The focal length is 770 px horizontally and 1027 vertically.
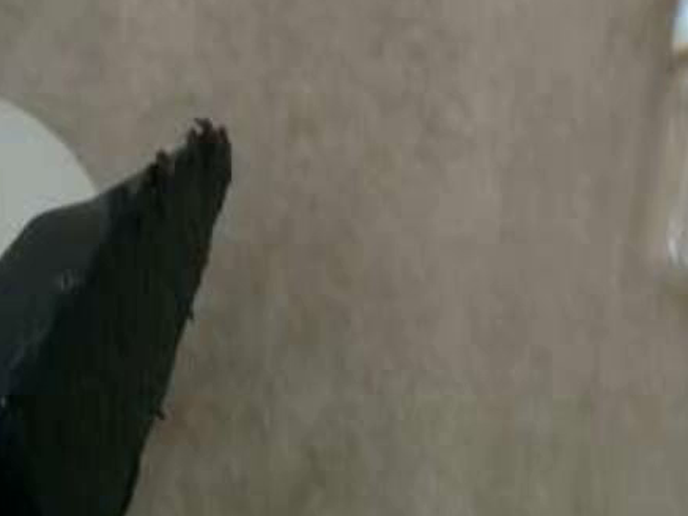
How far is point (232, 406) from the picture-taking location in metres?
0.486

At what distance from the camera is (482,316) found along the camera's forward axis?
1.373 feet

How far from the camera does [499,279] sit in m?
0.416

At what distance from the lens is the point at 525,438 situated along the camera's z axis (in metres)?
0.398

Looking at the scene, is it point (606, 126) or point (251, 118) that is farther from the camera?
point (251, 118)

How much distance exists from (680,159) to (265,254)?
9.93 inches

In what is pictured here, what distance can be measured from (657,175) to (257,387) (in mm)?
250

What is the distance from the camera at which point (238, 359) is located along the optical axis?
490 mm

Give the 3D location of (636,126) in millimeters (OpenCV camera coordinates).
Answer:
(156, -52, 390)

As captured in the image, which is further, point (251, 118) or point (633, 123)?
point (251, 118)

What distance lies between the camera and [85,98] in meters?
0.588

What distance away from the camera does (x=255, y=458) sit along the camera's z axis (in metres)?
0.473

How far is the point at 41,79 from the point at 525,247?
39.1cm

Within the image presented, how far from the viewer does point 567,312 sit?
0.395 metres

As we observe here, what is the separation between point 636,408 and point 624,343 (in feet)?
0.081

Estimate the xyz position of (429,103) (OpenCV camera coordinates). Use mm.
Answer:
(51, -69, 453)

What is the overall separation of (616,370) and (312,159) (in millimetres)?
210

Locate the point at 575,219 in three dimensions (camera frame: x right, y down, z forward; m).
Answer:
(0.124, -0.015, 0.400)

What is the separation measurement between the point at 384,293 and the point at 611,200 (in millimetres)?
135

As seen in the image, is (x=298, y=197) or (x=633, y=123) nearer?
(x=633, y=123)

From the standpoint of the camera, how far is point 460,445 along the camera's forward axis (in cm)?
41.4
